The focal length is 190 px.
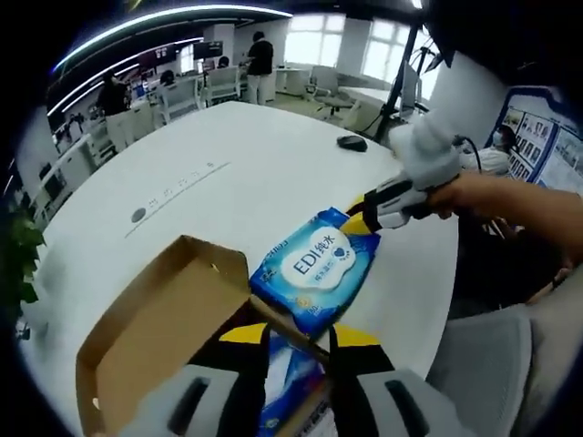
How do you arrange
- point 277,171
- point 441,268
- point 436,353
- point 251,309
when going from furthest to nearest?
1. point 277,171
2. point 441,268
3. point 436,353
4. point 251,309

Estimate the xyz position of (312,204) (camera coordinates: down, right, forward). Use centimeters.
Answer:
(-6.3, 2.3, 35.9)

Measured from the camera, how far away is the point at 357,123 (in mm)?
1883

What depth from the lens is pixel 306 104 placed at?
3.050 m

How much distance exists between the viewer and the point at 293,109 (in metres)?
2.720

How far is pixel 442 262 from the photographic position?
308mm

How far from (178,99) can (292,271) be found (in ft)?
8.208

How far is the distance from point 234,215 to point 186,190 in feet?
0.492

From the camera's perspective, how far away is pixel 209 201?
340 millimetres

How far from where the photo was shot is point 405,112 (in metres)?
0.575

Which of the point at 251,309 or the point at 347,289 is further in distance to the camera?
the point at 347,289

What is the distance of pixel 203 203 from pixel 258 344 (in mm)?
328

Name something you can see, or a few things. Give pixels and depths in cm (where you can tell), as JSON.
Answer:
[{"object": "white table", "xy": [228, 164], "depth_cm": 42.0}, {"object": "black mouse", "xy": [351, 143], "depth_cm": 51.3}, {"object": "brown cardboard shoe box", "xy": [164, 336], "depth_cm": 14.3}, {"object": "grey chair", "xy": [484, 364]}]

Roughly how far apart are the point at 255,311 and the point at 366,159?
1.653 feet

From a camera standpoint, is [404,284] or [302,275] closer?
[302,275]

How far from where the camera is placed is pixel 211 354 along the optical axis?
67 millimetres

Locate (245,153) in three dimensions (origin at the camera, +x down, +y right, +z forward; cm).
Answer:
(-22.2, -14.5, 45.5)

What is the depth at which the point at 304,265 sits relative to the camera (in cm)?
23.8
